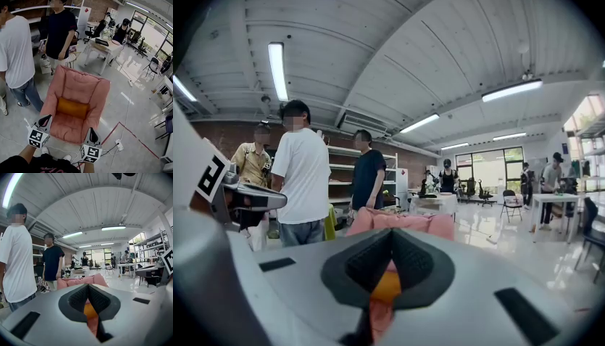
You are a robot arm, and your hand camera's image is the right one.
Is the separation between point 337,134 and the camera under 4 m?
Answer: Yep.
How far is the pink chair near 403,221 from me, looking through this camera? (in m) No need to be exact.
Answer: 0.6 m.
By how much does the camera's distance to point 463,152 exceed its distance to point 349,107? (in m) No need to be exact.
Answer: 2.4 m.
How far from the camera would you say point 335,153 is? (in m) No need to be exact.
Answer: 2.8 m.
How far is point 393,78 from me, looking through this camera? (in m) No need to be exact.
Answer: 1.6 m.
How much distance separates the camera from point 463,211? (in m) No need to be exact.
Answer: 3.2 m.
Checking: how far is point 323,91 from my camera right now? (in m) No need to be exact.
Answer: 1.7 m.
